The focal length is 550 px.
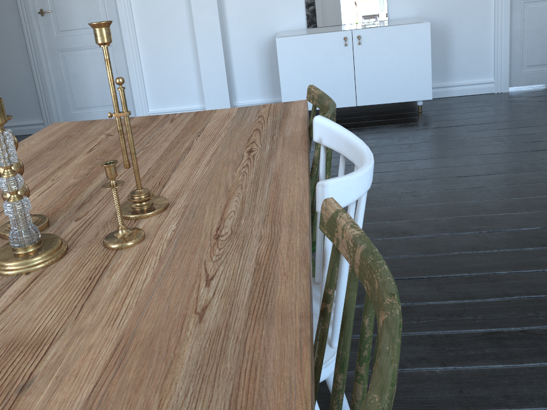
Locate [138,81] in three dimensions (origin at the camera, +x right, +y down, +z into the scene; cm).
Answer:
(-125, -114, 501)

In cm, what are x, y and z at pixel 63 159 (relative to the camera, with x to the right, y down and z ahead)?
(-63, -14, 166)

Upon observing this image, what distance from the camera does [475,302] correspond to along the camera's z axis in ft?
6.63

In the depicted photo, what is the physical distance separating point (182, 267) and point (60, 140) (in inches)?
45.2

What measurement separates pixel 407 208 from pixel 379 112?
2025 millimetres

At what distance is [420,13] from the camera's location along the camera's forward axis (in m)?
4.67

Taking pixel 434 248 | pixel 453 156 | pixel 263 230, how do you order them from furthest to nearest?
pixel 453 156
pixel 434 248
pixel 263 230

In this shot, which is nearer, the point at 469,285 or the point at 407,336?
the point at 407,336

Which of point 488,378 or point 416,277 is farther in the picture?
point 416,277

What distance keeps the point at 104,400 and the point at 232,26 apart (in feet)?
14.8

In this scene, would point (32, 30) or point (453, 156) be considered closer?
point (453, 156)

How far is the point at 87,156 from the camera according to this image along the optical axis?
167 centimetres

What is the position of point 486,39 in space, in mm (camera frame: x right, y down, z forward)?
(1851, -1439, 4723)

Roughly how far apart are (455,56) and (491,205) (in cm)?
249

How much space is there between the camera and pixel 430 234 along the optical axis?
2522 mm

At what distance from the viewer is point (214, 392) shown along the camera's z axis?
0.66 metres

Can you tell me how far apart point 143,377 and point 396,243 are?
1.91 meters

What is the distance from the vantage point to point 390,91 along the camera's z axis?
14.4 ft

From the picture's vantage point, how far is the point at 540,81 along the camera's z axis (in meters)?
4.89

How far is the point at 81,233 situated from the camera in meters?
1.13

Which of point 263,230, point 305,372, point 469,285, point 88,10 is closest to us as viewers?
point 305,372

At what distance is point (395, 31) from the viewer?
13.8ft

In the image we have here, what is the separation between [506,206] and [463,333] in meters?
1.06
